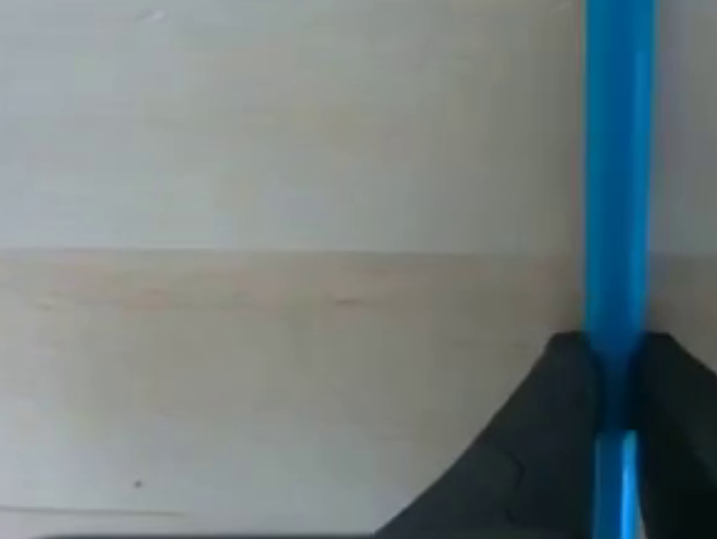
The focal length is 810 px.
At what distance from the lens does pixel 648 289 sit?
92 millimetres

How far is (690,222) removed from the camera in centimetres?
8.8

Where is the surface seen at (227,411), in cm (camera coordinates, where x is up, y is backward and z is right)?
(-1.8, -11.3, -1.6)

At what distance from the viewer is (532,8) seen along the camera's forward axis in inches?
3.24

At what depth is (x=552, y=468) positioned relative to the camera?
6.9cm

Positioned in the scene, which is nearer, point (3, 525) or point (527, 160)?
point (527, 160)

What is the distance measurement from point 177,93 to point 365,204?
0.024m

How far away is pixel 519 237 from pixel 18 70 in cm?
5.9

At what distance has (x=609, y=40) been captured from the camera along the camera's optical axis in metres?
0.079

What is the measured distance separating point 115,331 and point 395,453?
39mm

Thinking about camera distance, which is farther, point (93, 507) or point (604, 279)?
point (93, 507)

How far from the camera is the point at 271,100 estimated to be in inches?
3.67

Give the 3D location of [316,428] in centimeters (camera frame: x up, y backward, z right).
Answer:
(-2.1, -11.1, -0.5)

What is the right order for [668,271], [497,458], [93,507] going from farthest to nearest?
[93,507], [668,271], [497,458]

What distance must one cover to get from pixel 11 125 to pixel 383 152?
4.3cm

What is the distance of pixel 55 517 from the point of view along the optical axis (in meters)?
0.127

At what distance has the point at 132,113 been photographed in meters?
0.098
